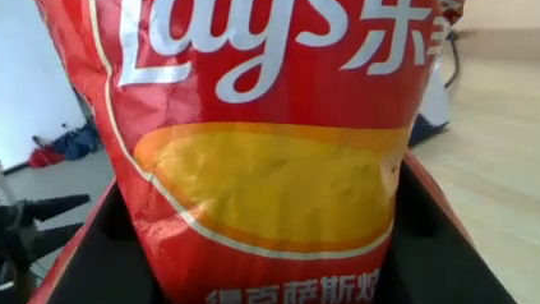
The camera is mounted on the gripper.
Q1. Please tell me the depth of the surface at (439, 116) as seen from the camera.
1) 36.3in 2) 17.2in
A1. 2)

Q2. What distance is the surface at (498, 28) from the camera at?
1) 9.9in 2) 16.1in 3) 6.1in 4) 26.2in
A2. 4)

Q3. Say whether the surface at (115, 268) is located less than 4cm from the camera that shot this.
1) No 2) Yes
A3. 1)

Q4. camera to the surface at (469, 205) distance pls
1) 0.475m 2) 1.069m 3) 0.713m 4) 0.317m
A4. 4)

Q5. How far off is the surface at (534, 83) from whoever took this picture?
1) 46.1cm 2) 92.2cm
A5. 1)

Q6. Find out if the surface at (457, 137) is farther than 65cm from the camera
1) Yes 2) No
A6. 2)

